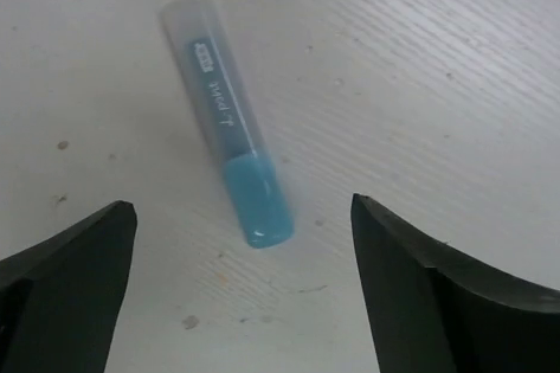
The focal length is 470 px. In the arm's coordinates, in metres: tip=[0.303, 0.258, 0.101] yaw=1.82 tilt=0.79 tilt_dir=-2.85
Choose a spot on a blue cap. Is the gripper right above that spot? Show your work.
Blue cap: at (258, 198)
Spot straight below the gripper: (253, 179)
Error right in the image ≈ 0.002 m
Error up in the image ≈ -0.009 m
Image right, in the arm's axes = (cos(yaw), sin(yaw)) = (cos(1.82), sin(1.82)) = (-0.247, 0.969)
Image up, in the arm's axes = (-sin(yaw), cos(yaw)) = (-0.969, -0.247)
Move = error right · image right + error up · image up = 0.002 · (-0.247, 0.969) + (-0.009) · (-0.969, -0.247) = (0.008, 0.004) m
New position = tip + move = (0.303, 0.258) + (0.008, 0.004) = (0.311, 0.262) m
Distance to move = √(0.008² + 0.004²) = 0.009 m
Lined up (within 0.02 m)? 0.009 < 0.02, so yes
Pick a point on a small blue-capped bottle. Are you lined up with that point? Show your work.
Small blue-capped bottle: at (190, 19)
Spot straight below the gripper: (253, 179)
Error right in the image ≈ -0.029 m
Error up in the image ≈ 0.071 m
Image right, in the arm's axes = (cos(yaw), sin(yaw)) = (cos(1.82), sin(1.82)) = (-0.247, 0.969)
Image up, in the arm's axes = (-sin(yaw), cos(yaw)) = (-0.969, -0.247)
Move = error right · image right + error up · image up = -0.029 · (-0.247, 0.969) + 0.071 · (-0.969, -0.247) = (-0.062, -0.046) m
New position = tip + move = (0.303, 0.258) + (-0.062, -0.046) = (0.241, 0.212) m
Distance to move = √((-0.062)² + (-0.046)²) = 0.077 m
Lined up (within 0.02 m)? 0.077 ≥ 0.02, so no
